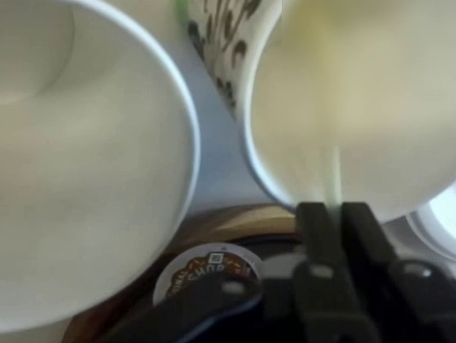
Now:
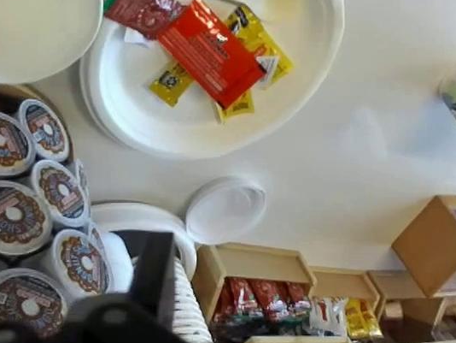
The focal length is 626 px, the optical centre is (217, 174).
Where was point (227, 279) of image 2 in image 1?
out of view
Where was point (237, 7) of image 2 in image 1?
out of view
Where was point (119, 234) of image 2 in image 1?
out of view
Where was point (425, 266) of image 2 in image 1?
out of view
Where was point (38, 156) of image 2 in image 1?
hidden
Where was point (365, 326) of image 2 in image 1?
out of view
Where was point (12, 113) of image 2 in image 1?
hidden
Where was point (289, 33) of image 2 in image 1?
out of view
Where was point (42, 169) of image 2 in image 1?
hidden
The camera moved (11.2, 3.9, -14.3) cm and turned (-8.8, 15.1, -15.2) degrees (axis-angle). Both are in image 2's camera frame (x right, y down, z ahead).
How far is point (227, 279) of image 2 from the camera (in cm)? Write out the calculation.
Same point in image 1: out of view, so can't triangulate
Estimated depth ~ 70.9 cm
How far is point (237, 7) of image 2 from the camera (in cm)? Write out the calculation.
Same point in image 1: out of view, so can't triangulate
Estimated depth ~ 49.4 cm
